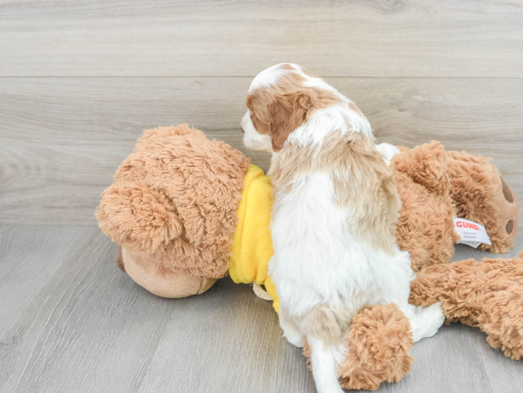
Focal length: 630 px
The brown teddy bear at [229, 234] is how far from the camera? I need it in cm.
57.2 centimetres
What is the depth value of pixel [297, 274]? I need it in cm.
51.6 centimetres
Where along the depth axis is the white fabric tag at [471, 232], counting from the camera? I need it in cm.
64.0 centimetres
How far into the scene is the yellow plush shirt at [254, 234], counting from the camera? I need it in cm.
58.1 centimetres
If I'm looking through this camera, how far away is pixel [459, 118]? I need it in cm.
67.3 centimetres
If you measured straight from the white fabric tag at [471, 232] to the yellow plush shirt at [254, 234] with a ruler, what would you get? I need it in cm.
22.2 centimetres
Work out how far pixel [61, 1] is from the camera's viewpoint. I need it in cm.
62.9 centimetres
